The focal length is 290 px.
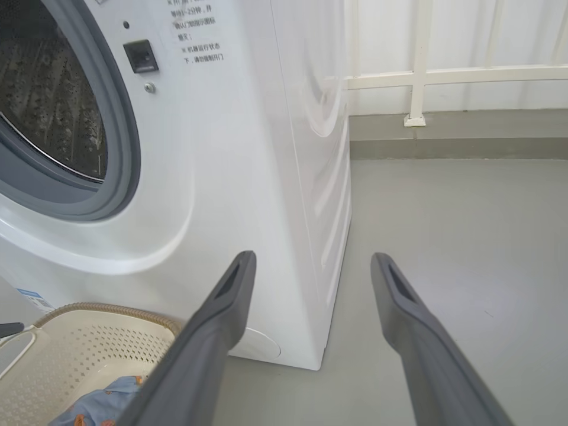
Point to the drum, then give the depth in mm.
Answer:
(43, 101), 434 mm

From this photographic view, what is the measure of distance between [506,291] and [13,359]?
2.602ft

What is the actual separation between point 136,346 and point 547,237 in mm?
805

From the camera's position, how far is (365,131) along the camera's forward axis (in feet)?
3.05

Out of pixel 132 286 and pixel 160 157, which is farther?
pixel 132 286

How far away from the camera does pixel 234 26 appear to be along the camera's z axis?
165 mm

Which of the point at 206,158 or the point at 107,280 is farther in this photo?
the point at 107,280

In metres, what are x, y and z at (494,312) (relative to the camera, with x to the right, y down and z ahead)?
(0.352, 0.166, 0.454)

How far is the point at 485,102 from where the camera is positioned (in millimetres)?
913

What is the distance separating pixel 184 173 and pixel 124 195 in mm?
94

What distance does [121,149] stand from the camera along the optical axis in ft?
0.89

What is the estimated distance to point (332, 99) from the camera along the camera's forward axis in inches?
15.76

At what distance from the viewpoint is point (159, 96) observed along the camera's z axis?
225 mm

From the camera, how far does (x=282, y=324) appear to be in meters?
0.36

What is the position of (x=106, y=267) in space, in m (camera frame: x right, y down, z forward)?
(-0.236, 0.073, 0.399)

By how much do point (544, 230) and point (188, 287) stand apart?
0.70m

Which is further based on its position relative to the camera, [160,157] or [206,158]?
[160,157]

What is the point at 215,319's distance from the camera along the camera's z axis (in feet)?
0.24
